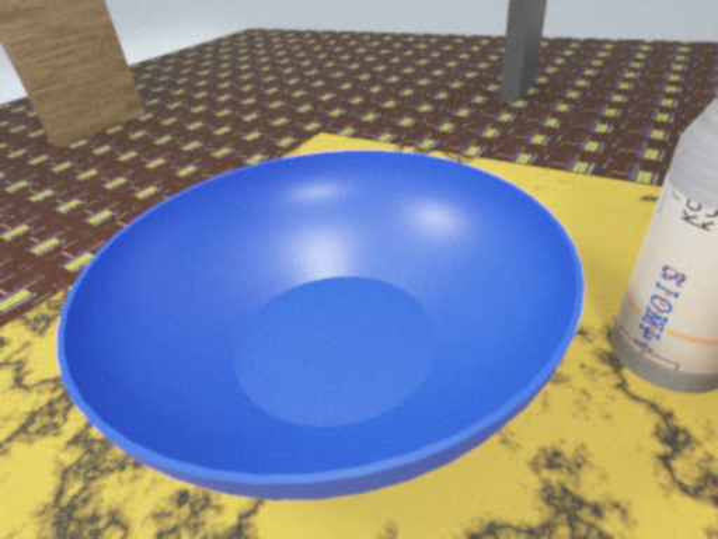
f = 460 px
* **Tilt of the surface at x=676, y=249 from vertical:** 0 degrees
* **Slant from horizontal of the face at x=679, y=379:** 90 degrees
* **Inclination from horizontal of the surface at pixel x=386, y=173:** 71 degrees
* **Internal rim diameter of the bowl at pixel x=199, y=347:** 9.4 inches
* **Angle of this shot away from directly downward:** 53 degrees
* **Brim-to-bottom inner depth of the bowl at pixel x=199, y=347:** 2.6 inches
